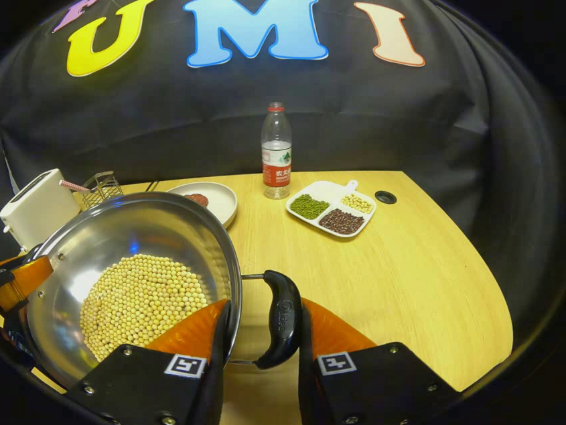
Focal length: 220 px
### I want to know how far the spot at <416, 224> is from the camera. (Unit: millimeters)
Close to 395 mm.

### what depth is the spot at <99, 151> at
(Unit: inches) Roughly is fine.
18 in, roughly.

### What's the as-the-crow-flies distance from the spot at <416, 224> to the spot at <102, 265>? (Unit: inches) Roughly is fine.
About 22 in.

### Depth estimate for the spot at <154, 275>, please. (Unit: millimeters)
Looks like 204 mm.

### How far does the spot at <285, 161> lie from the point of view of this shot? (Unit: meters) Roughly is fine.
Depth: 0.43 m.

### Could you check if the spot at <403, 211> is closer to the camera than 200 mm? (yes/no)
No

